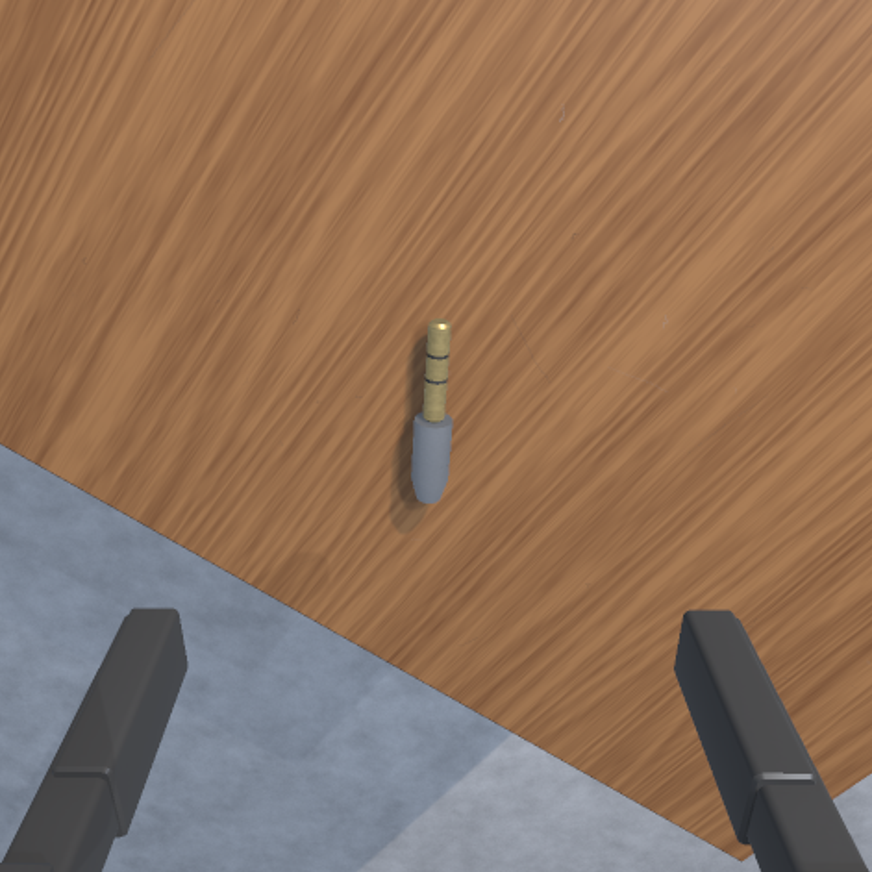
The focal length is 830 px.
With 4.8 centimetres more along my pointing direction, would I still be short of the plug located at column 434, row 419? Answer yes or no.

Yes

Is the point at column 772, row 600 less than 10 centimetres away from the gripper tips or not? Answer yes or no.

No

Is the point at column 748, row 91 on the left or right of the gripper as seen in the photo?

Right

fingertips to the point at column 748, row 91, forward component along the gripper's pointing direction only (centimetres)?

Around 11.2 centimetres

